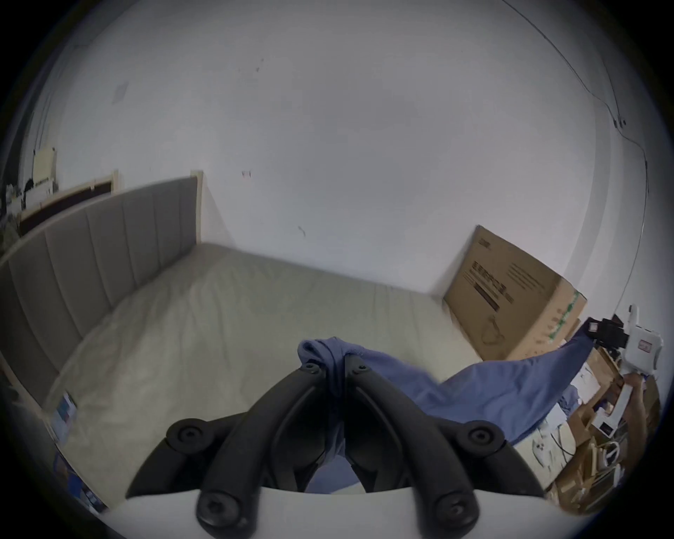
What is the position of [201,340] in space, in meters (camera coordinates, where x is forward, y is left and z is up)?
(0.461, 0.386, -0.200)

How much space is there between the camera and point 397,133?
2.454ft

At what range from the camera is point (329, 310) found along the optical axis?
0.757 metres

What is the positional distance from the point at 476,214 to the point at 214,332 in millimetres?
1309

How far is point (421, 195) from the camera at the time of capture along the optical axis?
2.904 feet

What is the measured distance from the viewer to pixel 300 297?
2.556 feet

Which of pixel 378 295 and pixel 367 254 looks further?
pixel 367 254

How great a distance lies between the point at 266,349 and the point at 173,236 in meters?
0.687

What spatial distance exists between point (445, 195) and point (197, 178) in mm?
1264

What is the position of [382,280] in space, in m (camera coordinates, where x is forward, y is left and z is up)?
(1.102, -0.251, -0.059)

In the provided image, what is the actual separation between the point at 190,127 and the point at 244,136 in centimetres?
35.8

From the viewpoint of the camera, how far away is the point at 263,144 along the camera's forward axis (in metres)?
0.770

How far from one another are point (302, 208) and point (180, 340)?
2.459 feet

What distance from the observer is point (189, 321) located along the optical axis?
0.498 metres

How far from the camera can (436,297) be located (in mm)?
1119

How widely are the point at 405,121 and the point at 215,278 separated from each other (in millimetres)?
1085

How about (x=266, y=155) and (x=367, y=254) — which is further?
(x=367, y=254)

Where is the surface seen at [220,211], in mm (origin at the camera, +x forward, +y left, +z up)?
(910, 613, 309)

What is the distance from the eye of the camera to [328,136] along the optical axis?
0.764 m

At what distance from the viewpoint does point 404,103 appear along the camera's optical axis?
26.49 inches
